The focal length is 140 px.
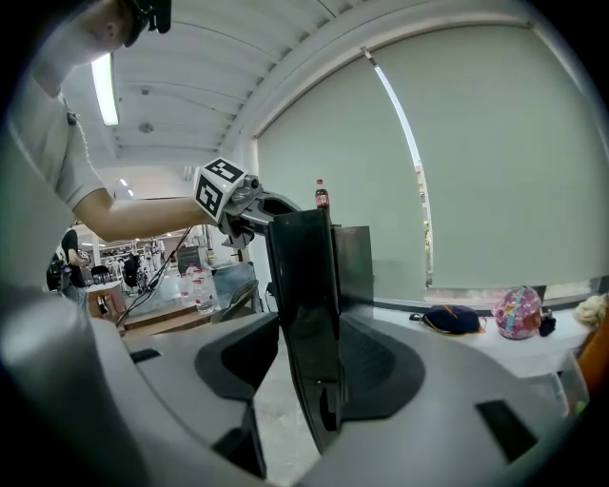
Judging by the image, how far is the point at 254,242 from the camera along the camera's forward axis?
1791mm

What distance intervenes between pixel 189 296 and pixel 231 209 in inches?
95.36

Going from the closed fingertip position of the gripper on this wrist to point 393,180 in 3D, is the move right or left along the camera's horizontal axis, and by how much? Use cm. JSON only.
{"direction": "right", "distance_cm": 55.5}

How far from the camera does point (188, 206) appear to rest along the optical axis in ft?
0.710

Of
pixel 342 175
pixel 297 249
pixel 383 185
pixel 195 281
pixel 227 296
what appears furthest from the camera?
pixel 195 281

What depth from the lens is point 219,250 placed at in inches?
116.66

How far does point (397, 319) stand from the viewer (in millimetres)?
854

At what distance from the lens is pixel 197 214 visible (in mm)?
228

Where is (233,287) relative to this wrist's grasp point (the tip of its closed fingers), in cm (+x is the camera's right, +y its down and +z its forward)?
(-87.1, 45.8, 142.8)

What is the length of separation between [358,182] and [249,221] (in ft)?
3.177

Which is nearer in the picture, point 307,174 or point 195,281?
point 307,174

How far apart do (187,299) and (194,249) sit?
3.455 ft

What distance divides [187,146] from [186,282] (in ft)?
7.791

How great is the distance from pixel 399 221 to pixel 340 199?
470mm

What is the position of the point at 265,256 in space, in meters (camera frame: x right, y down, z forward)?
(-0.575, 0.165, 1.891)

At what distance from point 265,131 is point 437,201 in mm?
2109

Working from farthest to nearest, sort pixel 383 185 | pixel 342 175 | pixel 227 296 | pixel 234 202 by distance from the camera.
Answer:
pixel 227 296
pixel 342 175
pixel 383 185
pixel 234 202

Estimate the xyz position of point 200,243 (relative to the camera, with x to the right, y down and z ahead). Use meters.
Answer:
(-4.275, -0.047, 4.893)

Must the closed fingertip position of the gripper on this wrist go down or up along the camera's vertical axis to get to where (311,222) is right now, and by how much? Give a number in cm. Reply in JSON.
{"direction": "up", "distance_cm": 6.8}

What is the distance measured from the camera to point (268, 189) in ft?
5.559

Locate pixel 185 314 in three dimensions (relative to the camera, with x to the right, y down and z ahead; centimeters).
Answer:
(-189.5, 107.9, 167.0)

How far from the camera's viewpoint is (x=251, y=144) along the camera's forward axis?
1771 millimetres

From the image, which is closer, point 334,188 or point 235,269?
point 334,188

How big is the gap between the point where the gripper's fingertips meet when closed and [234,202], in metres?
0.191

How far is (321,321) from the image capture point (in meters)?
0.100

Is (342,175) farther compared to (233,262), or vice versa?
(233,262)

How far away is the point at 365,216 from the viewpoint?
3.199 ft
